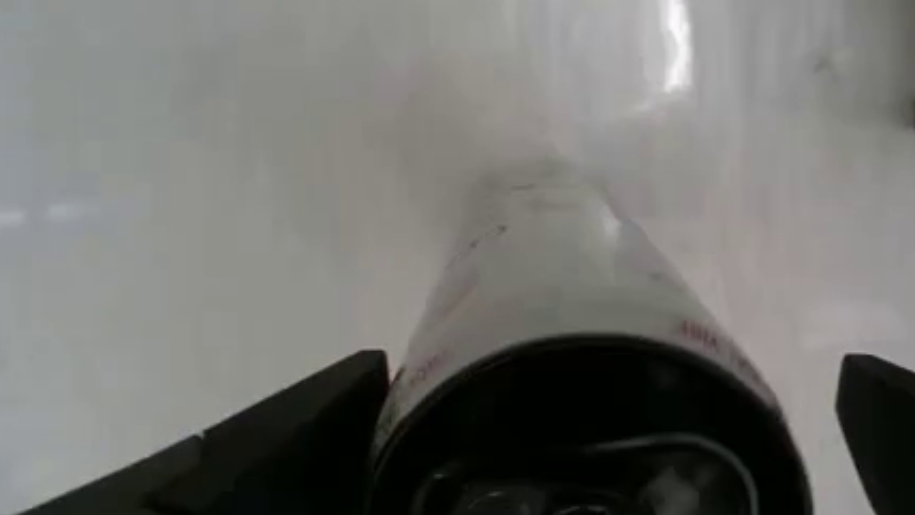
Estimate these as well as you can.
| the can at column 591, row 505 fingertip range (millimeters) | 33 |
